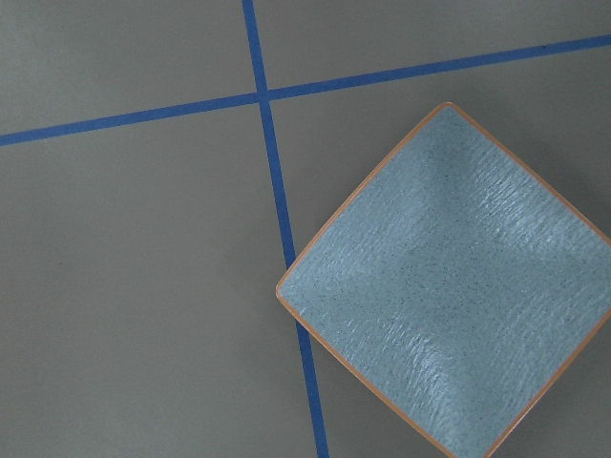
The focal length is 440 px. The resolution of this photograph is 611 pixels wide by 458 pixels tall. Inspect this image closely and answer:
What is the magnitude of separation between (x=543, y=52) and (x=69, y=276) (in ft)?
1.605

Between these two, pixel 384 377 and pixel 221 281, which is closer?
pixel 384 377

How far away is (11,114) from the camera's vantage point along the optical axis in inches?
16.28

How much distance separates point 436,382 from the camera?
1.139 ft

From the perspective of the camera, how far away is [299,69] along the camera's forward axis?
0.416 metres

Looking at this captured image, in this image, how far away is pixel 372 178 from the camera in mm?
353

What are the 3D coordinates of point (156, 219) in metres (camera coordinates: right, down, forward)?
(-0.138, -0.010, 0.408)

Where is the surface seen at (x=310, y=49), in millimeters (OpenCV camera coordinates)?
(5, -171, 417)

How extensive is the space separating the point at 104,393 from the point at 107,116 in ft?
0.834

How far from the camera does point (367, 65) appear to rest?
1.365 feet

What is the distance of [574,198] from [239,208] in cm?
31.0

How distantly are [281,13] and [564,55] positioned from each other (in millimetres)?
271

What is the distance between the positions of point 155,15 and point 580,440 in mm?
555

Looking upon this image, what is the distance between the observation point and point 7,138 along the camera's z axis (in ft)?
1.351

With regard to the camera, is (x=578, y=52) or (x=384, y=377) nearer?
(x=384, y=377)

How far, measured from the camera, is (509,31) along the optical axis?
0.418 metres

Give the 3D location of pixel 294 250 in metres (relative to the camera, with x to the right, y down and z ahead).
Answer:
(-0.010, 0.018, 0.407)

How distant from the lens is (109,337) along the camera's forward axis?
0.403 m

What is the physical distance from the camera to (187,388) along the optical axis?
40.0 cm

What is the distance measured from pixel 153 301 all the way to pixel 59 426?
0.140 meters
